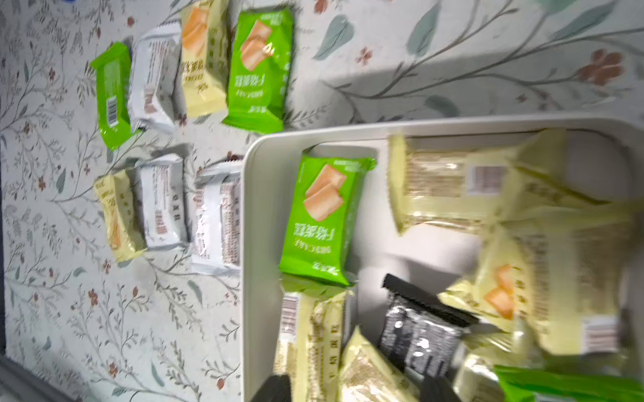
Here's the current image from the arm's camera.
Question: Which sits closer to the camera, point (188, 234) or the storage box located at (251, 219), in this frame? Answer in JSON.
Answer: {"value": "storage box located at (251, 219)"}

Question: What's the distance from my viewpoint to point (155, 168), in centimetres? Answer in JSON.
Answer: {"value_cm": 31.5}

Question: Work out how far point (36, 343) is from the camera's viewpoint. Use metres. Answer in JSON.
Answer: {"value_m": 0.501}

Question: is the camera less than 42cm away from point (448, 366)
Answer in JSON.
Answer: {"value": true}

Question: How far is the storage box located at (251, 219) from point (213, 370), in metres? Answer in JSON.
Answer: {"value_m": 0.175}

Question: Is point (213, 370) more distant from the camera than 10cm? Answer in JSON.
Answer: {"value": true}

